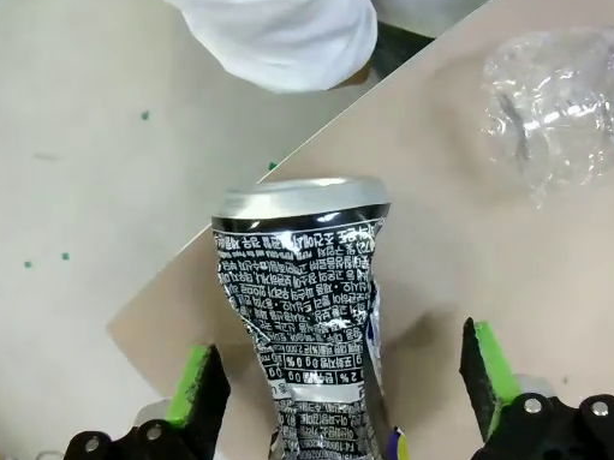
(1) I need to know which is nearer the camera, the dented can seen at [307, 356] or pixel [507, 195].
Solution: the dented can seen at [307, 356]
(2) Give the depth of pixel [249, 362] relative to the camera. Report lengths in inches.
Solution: 6.2 in
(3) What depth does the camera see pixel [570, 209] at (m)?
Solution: 0.152 m
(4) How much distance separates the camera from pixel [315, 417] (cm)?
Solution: 11.3 cm
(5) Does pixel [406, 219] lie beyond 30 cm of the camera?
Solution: no
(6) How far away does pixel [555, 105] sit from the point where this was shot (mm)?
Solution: 146 mm
